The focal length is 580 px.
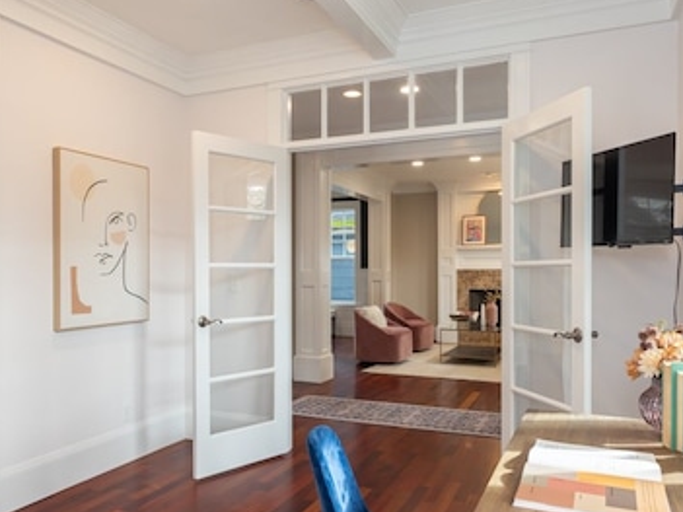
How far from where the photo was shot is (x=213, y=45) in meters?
3.98

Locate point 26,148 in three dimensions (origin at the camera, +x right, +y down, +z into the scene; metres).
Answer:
(-1.70, -0.57, 3.03)

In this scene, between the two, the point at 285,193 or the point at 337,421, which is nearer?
the point at 285,193

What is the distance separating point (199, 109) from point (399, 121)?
4.99 ft

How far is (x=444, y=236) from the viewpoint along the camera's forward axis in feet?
31.8

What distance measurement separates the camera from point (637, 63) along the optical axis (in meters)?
3.18

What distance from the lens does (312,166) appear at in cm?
633

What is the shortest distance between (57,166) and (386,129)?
79.0 inches

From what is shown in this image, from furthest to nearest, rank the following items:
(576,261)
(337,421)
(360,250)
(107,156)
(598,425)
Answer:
(360,250) > (337,421) > (107,156) > (576,261) > (598,425)

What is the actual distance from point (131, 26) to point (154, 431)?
105 inches

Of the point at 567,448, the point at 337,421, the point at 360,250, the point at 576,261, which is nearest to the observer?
the point at 567,448

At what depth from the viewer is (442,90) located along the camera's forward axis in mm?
3674

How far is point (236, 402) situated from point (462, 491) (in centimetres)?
147

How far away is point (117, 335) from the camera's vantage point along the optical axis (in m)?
3.59

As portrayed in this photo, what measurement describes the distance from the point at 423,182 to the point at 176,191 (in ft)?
20.3

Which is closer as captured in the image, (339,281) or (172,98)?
(172,98)

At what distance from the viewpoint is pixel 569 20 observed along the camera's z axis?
330cm

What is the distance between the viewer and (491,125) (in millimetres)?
3516

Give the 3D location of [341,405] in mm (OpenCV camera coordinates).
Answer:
(-10, 1374, 5217)

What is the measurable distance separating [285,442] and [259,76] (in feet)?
8.28

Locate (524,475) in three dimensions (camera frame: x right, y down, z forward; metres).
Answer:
(0.42, 0.50, 1.32)

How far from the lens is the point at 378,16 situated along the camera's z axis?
3.25 m

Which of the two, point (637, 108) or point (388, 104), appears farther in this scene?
point (388, 104)
